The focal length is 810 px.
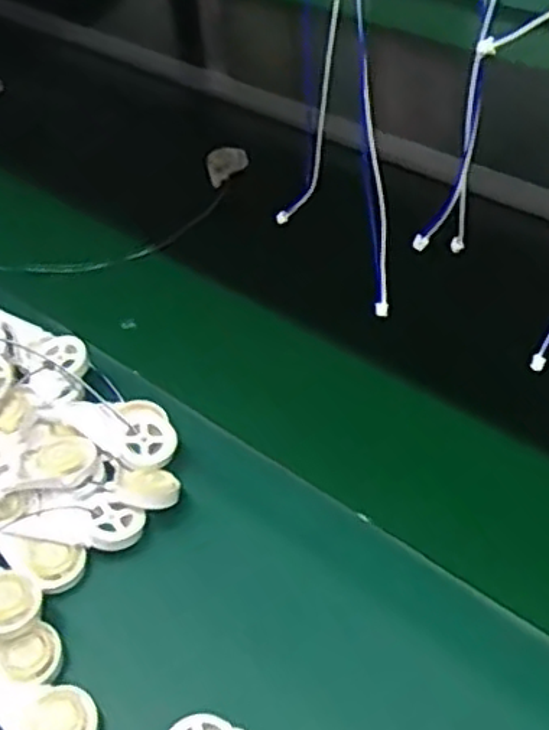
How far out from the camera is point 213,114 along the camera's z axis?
5.467ft

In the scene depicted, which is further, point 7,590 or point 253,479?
point 253,479

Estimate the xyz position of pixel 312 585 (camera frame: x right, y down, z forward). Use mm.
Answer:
(25, 142, 524)

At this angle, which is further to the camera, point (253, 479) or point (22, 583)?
point (253, 479)

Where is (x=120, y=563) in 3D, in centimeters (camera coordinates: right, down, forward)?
(-10.6, 13.7, 56.9)

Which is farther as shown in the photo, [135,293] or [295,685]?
[135,293]

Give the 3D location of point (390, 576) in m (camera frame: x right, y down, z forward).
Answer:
(0.075, 0.136, 0.518)

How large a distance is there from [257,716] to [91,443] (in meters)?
0.236

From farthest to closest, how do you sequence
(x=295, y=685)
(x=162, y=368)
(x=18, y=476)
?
1. (x=162, y=368)
2. (x=18, y=476)
3. (x=295, y=685)

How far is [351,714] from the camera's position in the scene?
0.471 meters

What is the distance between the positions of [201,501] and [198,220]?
15.17 inches

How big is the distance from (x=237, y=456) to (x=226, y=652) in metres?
0.159

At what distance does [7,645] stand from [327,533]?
0.213 meters

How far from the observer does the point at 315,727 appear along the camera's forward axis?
0.469 metres

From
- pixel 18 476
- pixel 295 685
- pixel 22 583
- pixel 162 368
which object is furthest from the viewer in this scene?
pixel 162 368

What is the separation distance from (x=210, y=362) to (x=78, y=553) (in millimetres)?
246

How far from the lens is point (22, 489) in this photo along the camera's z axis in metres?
0.583

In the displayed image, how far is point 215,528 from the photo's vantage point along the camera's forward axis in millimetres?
573

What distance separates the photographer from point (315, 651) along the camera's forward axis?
49.7 cm

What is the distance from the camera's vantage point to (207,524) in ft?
1.897

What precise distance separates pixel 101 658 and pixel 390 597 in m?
0.183

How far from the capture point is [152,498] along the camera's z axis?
0.571 meters

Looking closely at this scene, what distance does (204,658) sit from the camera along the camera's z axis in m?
0.500
